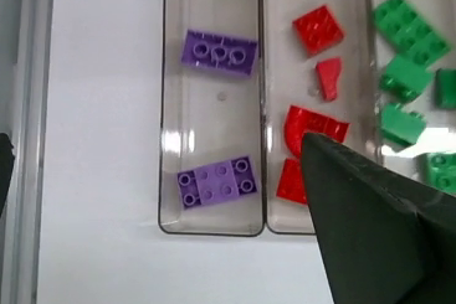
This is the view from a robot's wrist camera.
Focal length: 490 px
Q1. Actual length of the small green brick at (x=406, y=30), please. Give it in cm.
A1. About 6.2 centimetres.

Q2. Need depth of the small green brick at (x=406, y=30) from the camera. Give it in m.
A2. About 0.391 metres.

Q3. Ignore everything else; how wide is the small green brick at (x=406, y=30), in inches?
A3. About 1.3 inches.

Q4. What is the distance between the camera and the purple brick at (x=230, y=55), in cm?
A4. About 41.3 centimetres.

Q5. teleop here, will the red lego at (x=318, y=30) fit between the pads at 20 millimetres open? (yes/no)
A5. No.

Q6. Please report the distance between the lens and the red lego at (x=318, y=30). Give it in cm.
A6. About 39.9 centimetres.

